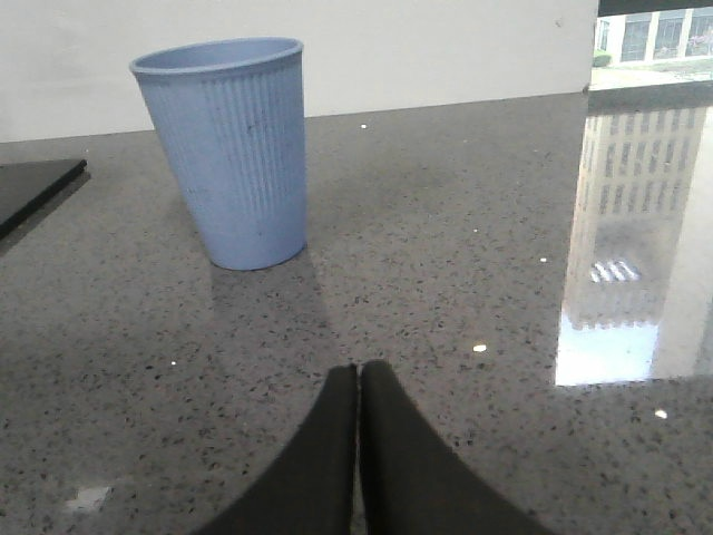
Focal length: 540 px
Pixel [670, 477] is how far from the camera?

approx. 16.5cm

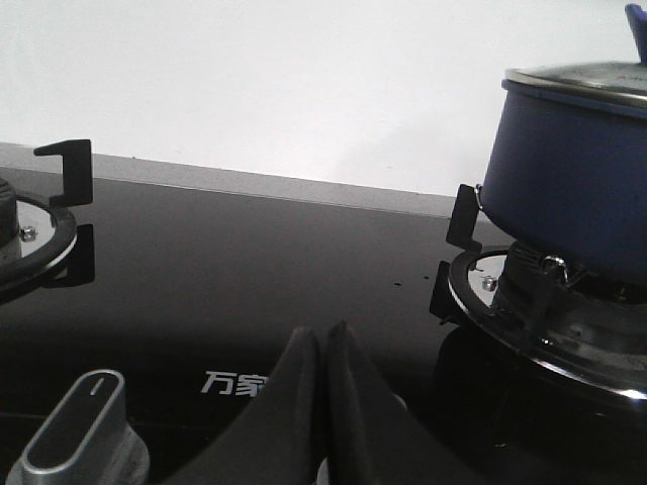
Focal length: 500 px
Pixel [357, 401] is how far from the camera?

approx. 8.3cm

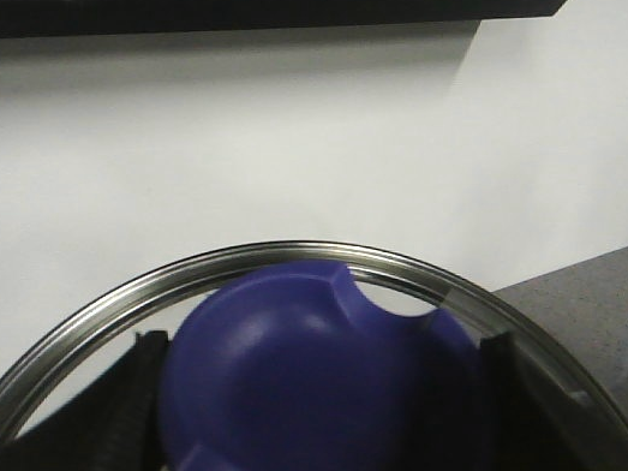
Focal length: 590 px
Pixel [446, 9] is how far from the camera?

approx. 36.6cm

